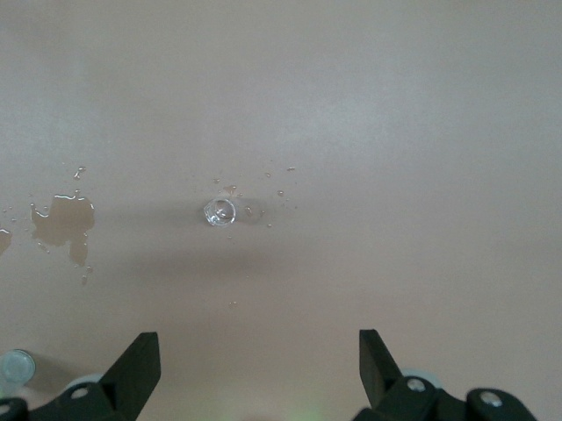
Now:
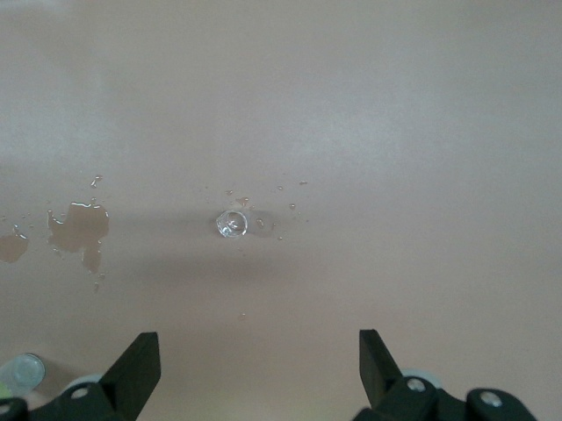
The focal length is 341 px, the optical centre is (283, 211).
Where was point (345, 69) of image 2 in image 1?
[330, 53]
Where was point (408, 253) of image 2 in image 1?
[397, 237]
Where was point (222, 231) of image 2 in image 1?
[210, 220]
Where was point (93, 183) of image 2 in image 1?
[76, 175]
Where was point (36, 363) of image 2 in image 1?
[25, 359]
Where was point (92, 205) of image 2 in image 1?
[76, 197]
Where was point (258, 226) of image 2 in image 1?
[247, 214]
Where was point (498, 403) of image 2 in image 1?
on the gripper
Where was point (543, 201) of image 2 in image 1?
[528, 181]
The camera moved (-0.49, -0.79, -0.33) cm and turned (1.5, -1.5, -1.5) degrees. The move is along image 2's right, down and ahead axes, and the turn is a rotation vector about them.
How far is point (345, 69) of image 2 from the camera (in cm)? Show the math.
Same point in image 1: (330, 53)
Lens distortion: small
Without the rotation = (330, 53) rotated by (-1.5, 1.5, 1.5) degrees = (343, 64)
Parallax in y = 64 - 69 = -5 px, too small to triangulate
Depth by eye: about 60.4 cm
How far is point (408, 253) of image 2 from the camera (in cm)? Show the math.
Same point in image 1: (397, 237)
Lens distortion: small
Without the rotation = (397, 237) rotated by (-1.5, 1.5, 1.5) degrees = (406, 249)
Parallax in y = 249 - 253 = -4 px, too small to triangulate
Depth by eye: about 64.3 cm
